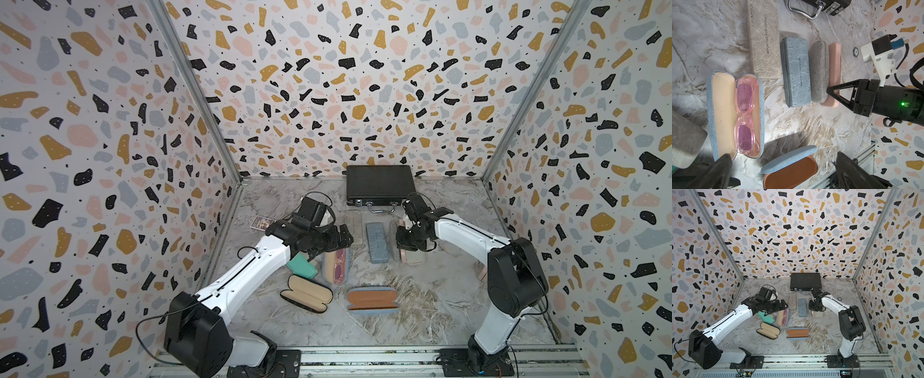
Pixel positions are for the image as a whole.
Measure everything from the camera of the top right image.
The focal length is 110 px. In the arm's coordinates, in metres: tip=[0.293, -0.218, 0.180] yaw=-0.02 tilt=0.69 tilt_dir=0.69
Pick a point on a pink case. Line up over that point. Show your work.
Pink case: at (835, 65)
Where the gripper would land: (748, 124)
Error right in the picture ≈ 0.230 m
Error up in the picture ≈ 0.126 m
Picture right, in the arm's axes = (cos(yaw), sin(yaw)) = (cos(-0.02), sin(-0.02)) = (1.000, -0.020)
Picture up, in the arm's axes = (-sin(yaw), cos(yaw)) = (0.020, 1.000)
Move = error right × picture right + error up × picture up = 0.230 × (1.000, -0.020) + 0.126 × (0.020, 1.000) = (0.233, 0.121) m
New position = tip + move = (0.293, -0.218) + (0.233, 0.121) = (0.526, -0.097) m
Distance to move = √(0.233² + 0.121²) = 0.263 m
Lined up before moving (within 0.02 m)? 0.263 ≥ 0.02, so no
